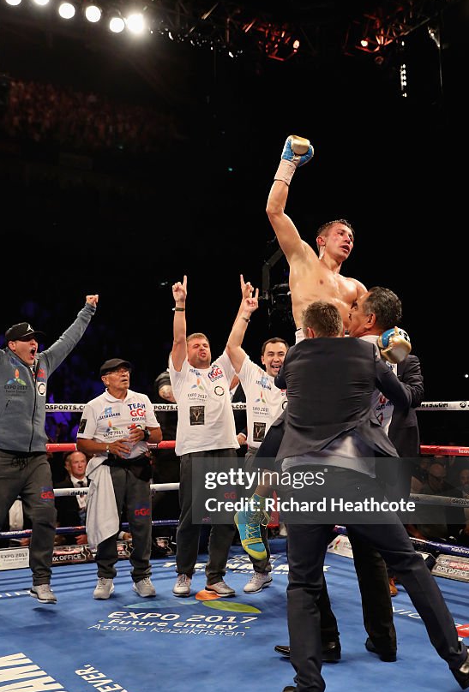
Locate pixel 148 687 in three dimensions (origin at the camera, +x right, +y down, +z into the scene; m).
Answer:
(-0.29, 1.17, 2.21)

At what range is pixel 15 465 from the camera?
349 centimetres

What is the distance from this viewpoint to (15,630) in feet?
9.64

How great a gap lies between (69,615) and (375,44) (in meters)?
7.43

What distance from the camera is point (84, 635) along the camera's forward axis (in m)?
2.85

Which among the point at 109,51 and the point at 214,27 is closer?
the point at 214,27

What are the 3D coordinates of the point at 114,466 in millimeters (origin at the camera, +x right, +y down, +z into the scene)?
(-695, 699, 3740)

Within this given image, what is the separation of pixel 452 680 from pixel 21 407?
2.49 m

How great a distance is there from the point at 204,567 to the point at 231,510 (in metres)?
0.80

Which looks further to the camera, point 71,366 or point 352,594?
point 71,366

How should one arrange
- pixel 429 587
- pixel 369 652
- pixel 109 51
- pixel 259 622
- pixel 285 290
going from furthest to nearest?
1. pixel 109 51
2. pixel 285 290
3. pixel 259 622
4. pixel 369 652
5. pixel 429 587

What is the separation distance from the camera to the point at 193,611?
10.6 feet

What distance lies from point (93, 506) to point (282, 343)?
57.9 inches

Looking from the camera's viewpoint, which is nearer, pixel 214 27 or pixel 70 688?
pixel 70 688

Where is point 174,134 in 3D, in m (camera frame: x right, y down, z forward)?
(-0.92, -3.28, 9.93)

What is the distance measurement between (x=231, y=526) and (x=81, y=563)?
141 centimetres

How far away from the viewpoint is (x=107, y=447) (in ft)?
12.2

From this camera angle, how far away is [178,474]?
212 inches

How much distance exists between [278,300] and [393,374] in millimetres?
4872

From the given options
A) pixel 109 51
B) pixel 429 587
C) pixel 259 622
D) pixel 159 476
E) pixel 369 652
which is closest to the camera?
pixel 429 587

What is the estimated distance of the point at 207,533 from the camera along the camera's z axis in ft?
16.5

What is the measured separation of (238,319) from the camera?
12.3 ft

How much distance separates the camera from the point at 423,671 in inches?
92.2
